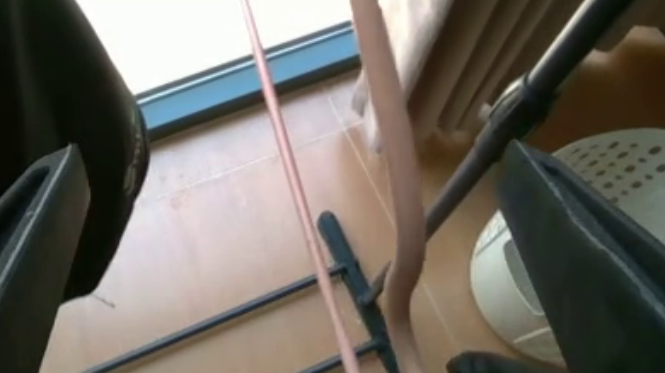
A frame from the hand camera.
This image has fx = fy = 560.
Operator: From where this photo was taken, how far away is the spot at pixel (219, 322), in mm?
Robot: It's about 1093 mm away.
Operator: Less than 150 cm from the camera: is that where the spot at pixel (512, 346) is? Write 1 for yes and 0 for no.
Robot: 1
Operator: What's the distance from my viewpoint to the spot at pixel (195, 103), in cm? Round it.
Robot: I'd estimate 125 cm.
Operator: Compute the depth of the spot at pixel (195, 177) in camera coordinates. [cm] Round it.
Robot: I'd estimate 122 cm.
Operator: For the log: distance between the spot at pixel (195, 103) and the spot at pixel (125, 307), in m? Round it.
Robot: My estimate is 0.48 m.
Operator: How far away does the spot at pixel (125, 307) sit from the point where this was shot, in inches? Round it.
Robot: 43 in or so.
